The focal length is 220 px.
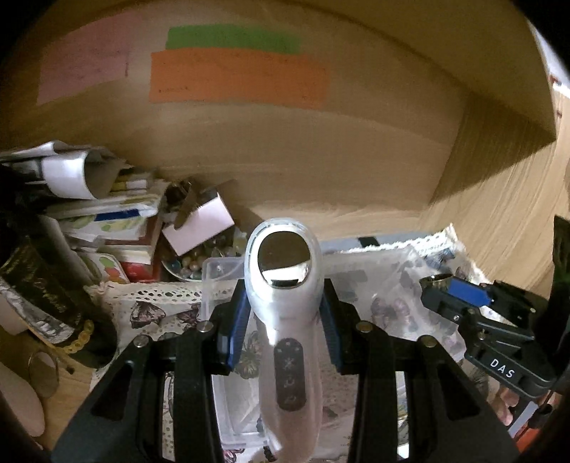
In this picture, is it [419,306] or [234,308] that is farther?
[419,306]

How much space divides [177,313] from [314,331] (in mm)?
170

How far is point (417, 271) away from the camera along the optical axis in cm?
32.9

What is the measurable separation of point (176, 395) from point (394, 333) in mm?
267

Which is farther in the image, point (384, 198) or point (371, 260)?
point (384, 198)

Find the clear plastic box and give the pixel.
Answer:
[374, 271]

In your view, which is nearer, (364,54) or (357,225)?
(364,54)

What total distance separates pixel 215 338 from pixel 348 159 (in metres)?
0.298

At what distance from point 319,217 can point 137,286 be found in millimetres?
283

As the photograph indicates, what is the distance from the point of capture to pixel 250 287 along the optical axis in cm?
10.1

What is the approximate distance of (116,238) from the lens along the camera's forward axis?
0.440 ft

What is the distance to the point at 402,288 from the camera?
295 millimetres

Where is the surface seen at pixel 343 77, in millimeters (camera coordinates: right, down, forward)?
(74, -193, 221)

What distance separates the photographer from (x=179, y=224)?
18.7cm

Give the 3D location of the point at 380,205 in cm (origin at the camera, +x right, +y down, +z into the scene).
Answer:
(18.0, -4.7, 38.5)

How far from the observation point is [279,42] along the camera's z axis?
176 millimetres

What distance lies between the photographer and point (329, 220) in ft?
1.210

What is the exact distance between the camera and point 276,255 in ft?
0.353
